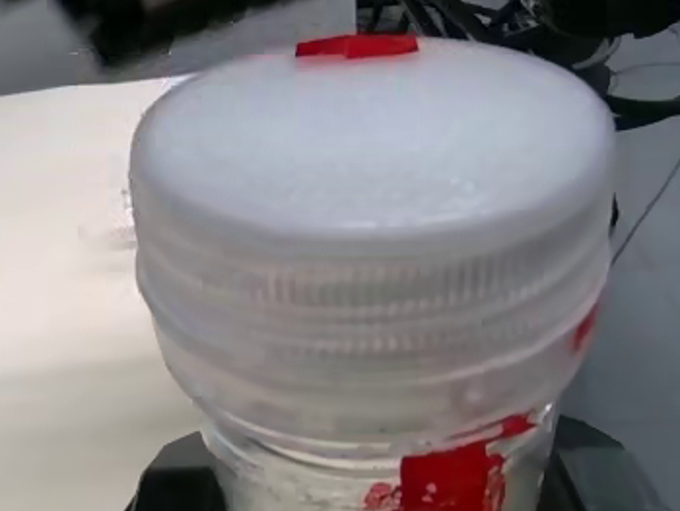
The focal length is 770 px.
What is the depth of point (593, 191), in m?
0.055
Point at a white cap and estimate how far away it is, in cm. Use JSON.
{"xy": [418, 181], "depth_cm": 5.4}
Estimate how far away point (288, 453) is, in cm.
6.1
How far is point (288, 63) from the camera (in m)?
0.068
